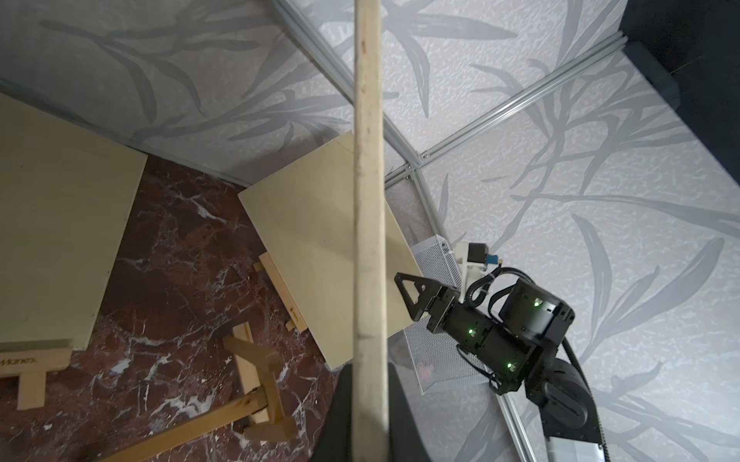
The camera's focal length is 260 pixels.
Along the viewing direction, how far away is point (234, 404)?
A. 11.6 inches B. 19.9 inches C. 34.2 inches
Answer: A.
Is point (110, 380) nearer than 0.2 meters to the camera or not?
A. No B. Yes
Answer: A.
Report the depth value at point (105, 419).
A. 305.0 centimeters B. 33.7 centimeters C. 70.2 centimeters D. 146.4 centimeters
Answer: B.
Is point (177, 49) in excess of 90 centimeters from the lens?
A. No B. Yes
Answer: A.
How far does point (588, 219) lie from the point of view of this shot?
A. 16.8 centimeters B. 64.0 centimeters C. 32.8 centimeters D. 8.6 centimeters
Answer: B.
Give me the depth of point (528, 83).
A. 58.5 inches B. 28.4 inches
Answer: B.
